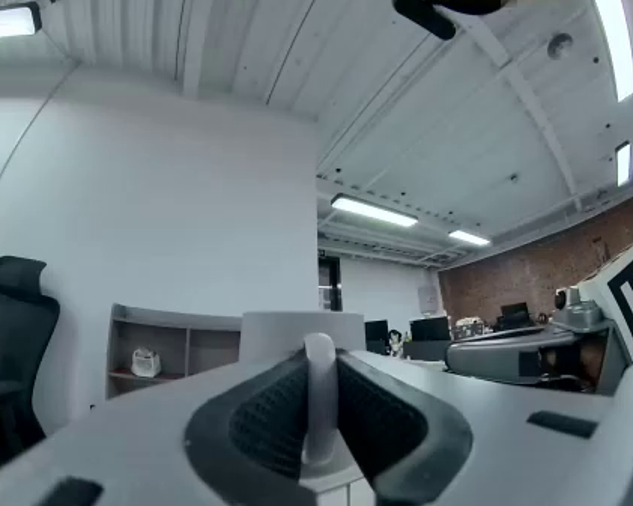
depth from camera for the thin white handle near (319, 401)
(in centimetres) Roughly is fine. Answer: 10 cm
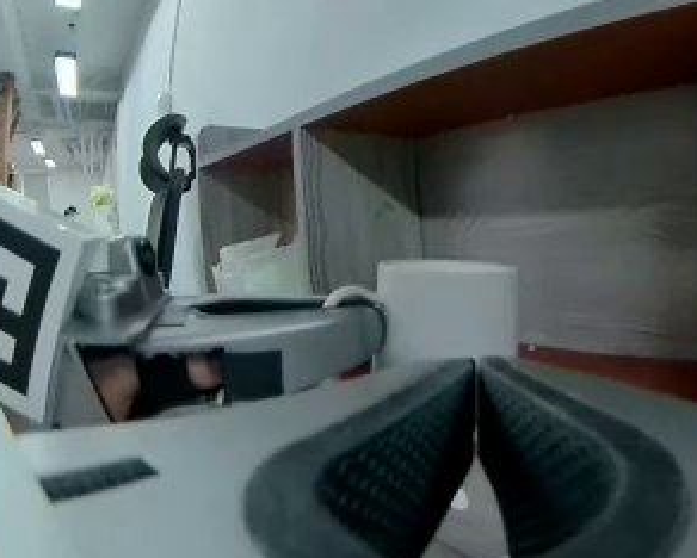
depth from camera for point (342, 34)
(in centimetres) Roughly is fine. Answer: 43 cm
